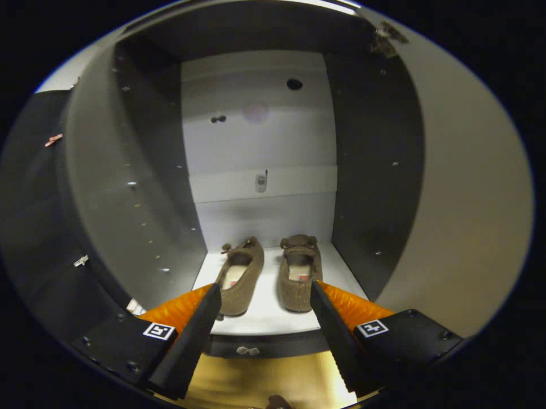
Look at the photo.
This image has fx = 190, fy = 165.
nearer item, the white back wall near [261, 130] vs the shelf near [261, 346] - The shelf
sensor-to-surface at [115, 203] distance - 0.162 meters
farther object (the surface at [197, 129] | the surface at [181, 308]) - The surface at [197, 129]
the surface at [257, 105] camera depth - 0.346 meters
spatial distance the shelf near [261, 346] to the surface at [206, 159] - 0.428 meters
